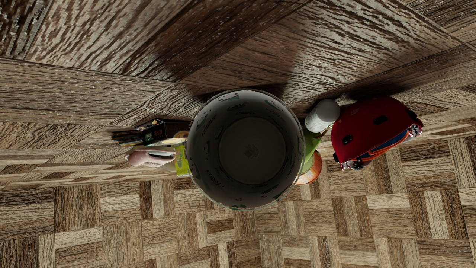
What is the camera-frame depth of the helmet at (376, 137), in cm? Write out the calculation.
Edge pixels: (333, 157), (413, 111)
True size across the view ≈ 22.1 cm
Size in pixels = √((413 − 333)² + (157 − 111)²) = 92 px
Focal length ≈ 340 px
Depth = focal length × true size / size in pixels = 340 × 22.1 / 92 = 81.7 cm
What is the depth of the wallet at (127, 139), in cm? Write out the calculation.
Edge pixels: (111, 139), (142, 136)
True size across the view ≈ 8.7 cm
Size in pixels = √((142 − 111)² + (139 − 136)²) = 31 px
Depth = focal length × true size / size in pixels = 340 × 8.7 / 31 = 95.4 cm
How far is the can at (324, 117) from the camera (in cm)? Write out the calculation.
Edge pixels: (335, 101), (309, 131)
True size across the view ≈ 10.0 cm
Size in pixels = √((335 − 309)² + (131 − 101)²) = 40 px
Depth = focal length × true size / size in pixels = 340 × 10.0 / 40 = 85.0 cm
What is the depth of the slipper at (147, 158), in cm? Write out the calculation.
Edge pixels: (125, 155), (174, 158)
True size across the view ≈ 15.2 cm
Size in pixels = √((174 − 125)² + (158 − 155)²) = 49 px
Depth = focal length × true size / size in pixels = 340 × 15.2 / 49 = 105.5 cm
